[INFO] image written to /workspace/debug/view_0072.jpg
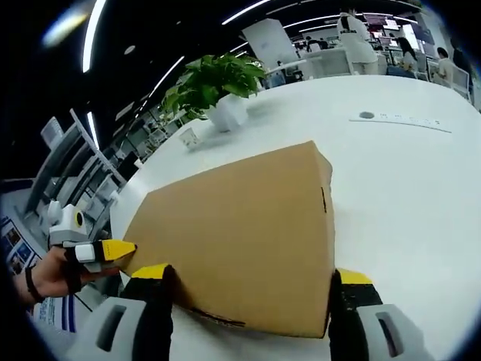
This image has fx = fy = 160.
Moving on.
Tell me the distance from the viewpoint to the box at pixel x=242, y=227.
10.6 centimeters
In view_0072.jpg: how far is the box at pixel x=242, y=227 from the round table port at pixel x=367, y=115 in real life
39.3 centimeters
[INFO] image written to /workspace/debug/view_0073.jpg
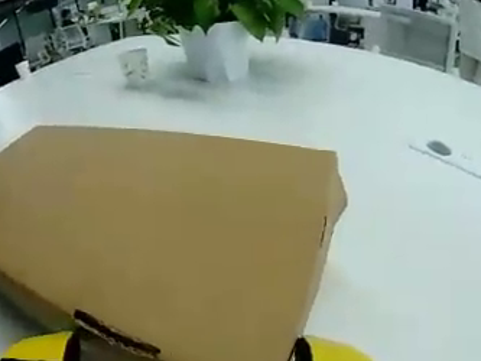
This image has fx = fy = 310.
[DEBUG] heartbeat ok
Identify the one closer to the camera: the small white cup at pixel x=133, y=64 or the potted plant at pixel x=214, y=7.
the potted plant
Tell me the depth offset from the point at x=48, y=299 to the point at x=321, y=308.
9.6 centimeters
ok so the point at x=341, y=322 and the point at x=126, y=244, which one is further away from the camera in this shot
the point at x=341, y=322
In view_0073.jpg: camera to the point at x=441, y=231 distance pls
25.1 centimeters
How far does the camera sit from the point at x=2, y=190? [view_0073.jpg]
17.2 centimeters
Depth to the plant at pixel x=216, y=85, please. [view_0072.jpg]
46.2 centimeters
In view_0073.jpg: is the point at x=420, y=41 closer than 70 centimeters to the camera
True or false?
false
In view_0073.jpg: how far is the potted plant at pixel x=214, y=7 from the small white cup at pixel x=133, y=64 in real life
26.3 centimeters
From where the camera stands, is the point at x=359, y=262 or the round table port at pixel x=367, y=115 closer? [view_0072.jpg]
the point at x=359, y=262
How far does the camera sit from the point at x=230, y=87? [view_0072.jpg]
44.0 centimeters
